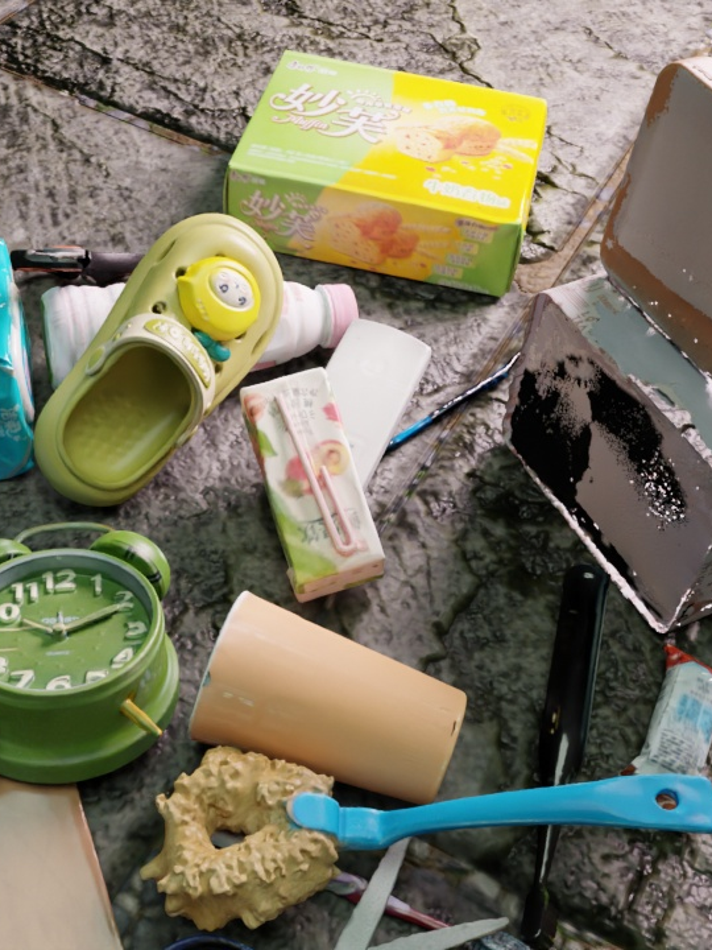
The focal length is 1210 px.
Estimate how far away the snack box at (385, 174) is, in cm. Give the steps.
Edges: (234, 149), (531, 208)
Physical size ≈ 22.1 cm
Apparent size = √((531 - 234)² + (208 - 149)²) = 303 px
Depth = focal length · physical size / apparent size = 1210 · 22.1 / 303 = 88.3 cm
